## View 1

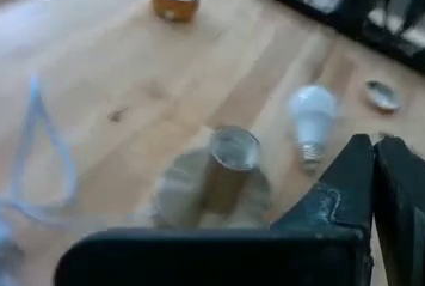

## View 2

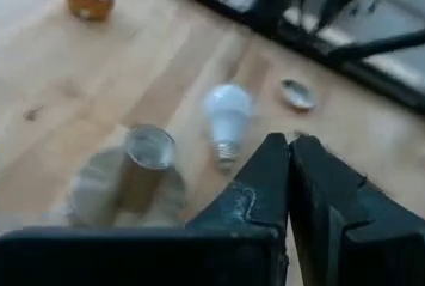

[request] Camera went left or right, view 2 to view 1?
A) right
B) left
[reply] B
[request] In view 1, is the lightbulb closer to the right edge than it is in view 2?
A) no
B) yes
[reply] B
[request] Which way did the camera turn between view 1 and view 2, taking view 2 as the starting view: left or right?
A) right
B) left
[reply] B
